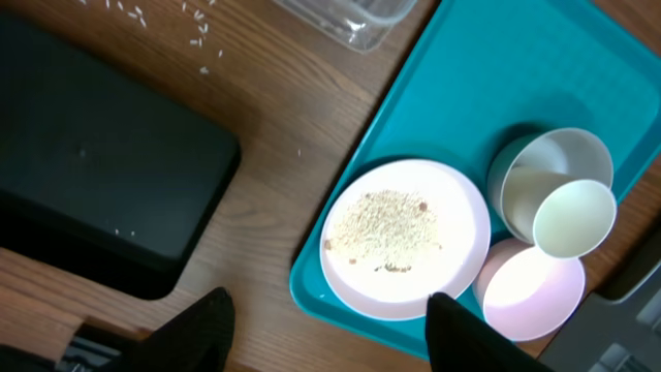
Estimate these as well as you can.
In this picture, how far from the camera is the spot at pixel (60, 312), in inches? approx. 13.8 in
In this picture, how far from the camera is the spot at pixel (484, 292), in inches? approx. 14.5 in
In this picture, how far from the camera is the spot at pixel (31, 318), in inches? approx. 13.7 in
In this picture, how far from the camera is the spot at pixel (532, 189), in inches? approx. 12.0 in
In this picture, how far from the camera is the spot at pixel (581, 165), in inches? approx. 13.8 in
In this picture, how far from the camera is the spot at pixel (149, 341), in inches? approx. 2.5 in
